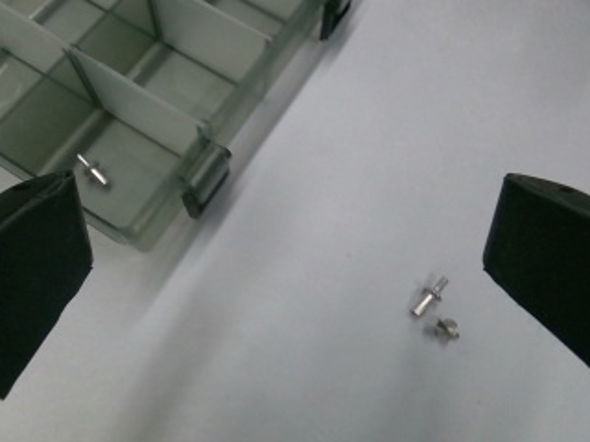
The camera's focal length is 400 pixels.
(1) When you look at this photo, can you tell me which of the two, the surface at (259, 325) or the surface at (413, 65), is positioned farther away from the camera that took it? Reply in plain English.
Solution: I'd go with the surface at (413, 65).
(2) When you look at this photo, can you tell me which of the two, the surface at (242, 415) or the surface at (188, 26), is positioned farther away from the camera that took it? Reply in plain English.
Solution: I'd go with the surface at (188, 26).
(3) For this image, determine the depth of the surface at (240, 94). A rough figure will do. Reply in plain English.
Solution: It's 6 inches away.
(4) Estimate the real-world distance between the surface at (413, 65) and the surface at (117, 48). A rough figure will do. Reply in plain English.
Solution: I'd say 6 inches.
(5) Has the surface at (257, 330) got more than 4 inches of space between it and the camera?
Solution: Yes
